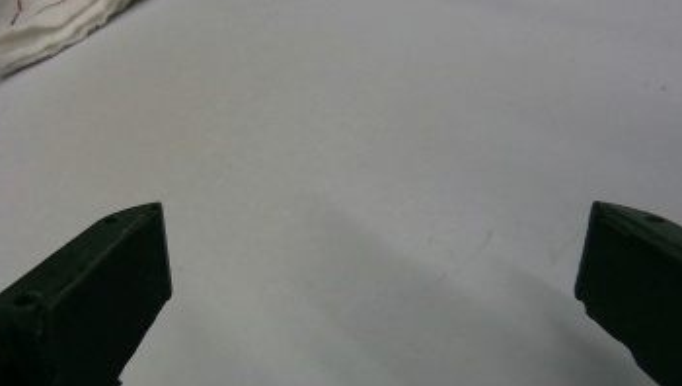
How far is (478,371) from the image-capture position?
4.45 inches

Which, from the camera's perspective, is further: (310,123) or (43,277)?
(310,123)

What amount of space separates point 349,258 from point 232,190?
0.061m

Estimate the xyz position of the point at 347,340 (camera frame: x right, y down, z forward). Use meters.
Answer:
(0.002, 0.044, 0.126)

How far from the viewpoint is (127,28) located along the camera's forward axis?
27.9cm

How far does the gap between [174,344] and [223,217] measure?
1.92 inches

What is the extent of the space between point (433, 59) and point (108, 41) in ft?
0.722

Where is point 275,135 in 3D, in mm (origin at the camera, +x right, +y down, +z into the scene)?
(-28, -25, 183)

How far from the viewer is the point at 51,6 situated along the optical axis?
29.7 cm

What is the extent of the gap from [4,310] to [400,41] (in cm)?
18.2

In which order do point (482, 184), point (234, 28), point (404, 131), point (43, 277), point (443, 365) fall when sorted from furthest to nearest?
point (234, 28), point (404, 131), point (482, 184), point (443, 365), point (43, 277)

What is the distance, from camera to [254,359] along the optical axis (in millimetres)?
130

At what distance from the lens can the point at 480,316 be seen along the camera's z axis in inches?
4.75

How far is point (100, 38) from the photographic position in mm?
281

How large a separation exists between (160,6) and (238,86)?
4.98 inches

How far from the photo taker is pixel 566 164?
141mm

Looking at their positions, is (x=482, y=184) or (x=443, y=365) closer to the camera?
(x=443, y=365)

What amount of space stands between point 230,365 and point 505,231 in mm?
95

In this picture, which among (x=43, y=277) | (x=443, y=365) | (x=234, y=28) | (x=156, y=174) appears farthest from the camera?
(x=234, y=28)

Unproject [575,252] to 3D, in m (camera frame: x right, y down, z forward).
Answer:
(0.068, 0.017, 0.124)

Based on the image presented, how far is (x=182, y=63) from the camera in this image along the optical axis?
236 millimetres

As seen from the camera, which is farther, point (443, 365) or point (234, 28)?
point (234, 28)

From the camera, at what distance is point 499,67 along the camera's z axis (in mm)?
173
